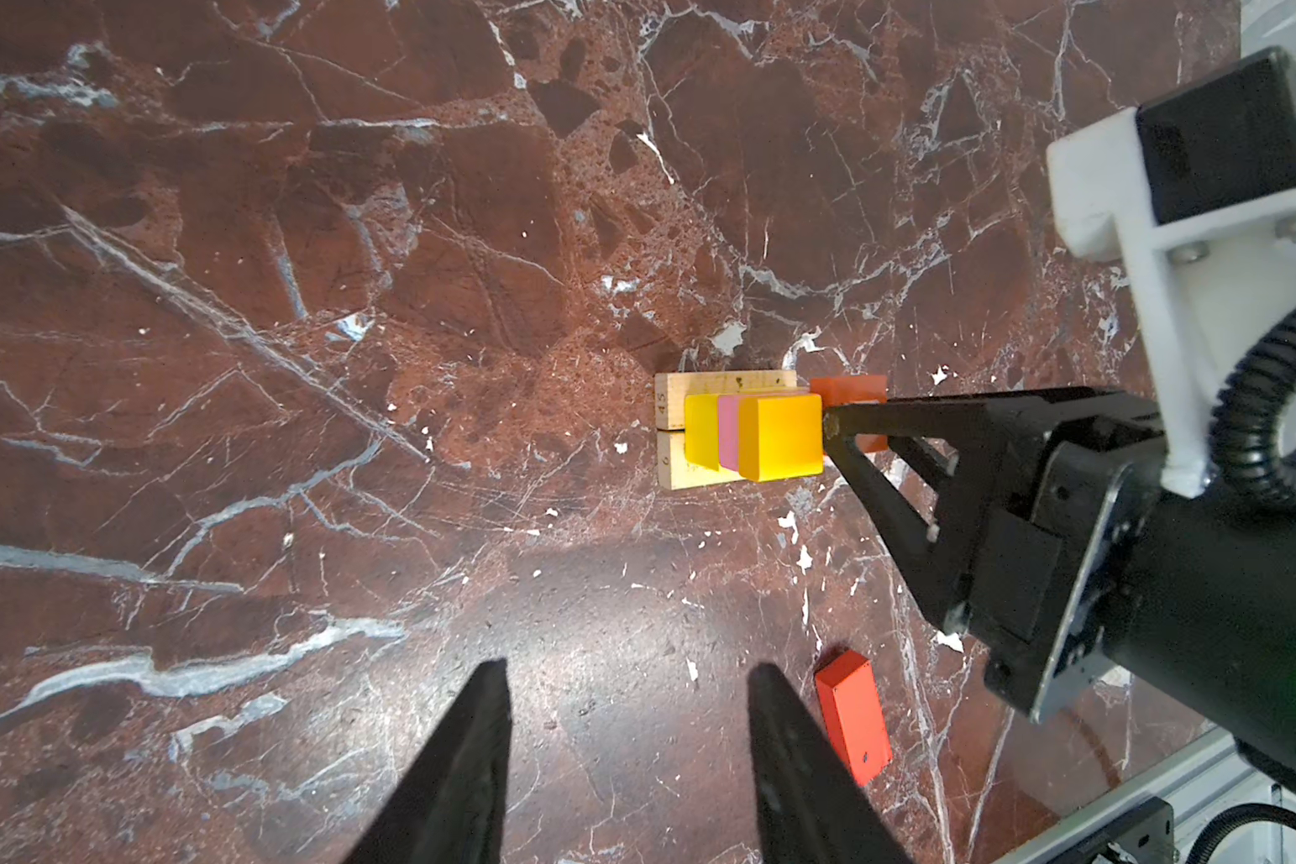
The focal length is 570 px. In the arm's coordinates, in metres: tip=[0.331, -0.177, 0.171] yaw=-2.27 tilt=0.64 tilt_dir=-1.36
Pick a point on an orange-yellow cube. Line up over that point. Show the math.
Orange-yellow cube: pixel (783, 449)
Going straight down, the gripper lands at: (472, 515)
Offset right in the image: about 0.102 m
Offset up in the image: about 0.028 m
Image right, in the arm's axes = (cos(yaw), sin(yaw)) = (cos(-2.27), sin(-2.27)) = (-0.644, -0.765)
Image up, in the arm's axes = (-sin(yaw), cos(yaw)) = (0.765, -0.644)
Move = offset right * image right + offset up * image up = 0.102 * (-0.644, -0.765) + 0.028 * (0.765, -0.644) = (-0.044, -0.096) m
New position = tip + move = (0.331, -0.177) + (-0.044, -0.096) = (0.287, -0.273) m
Length of the move = sqrt((-0.044)^2 + (-0.096)^2) = 0.106 m
Lined up already (within 0.02 m)? 0.106 >= 0.02, so no
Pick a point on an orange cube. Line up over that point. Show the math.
Orange cube: pixel (850, 701)
Going straight down, the gripper lands at: (472, 515)
Offset right in the image: about 0.200 m
Offset up in the image: about -0.110 m
Image right, in the arm's axes = (cos(yaw), sin(yaw)) = (cos(-2.27), sin(-2.27)) = (-0.644, -0.765)
Image up, in the arm's axes = (-sin(yaw), cos(yaw)) = (0.765, -0.644)
Move = offset right * image right + offset up * image up = 0.200 * (-0.644, -0.765) + (-0.110) * (0.765, -0.644) = (-0.213, -0.082) m
New position = tip + move = (0.331, -0.177) + (-0.213, -0.082) = (0.118, -0.259) m
Length of the move = sqrt((-0.213)^2 + (-0.082)^2) = 0.228 m
Lined up already (within 0.02 m)? 0.228 >= 0.02, so no
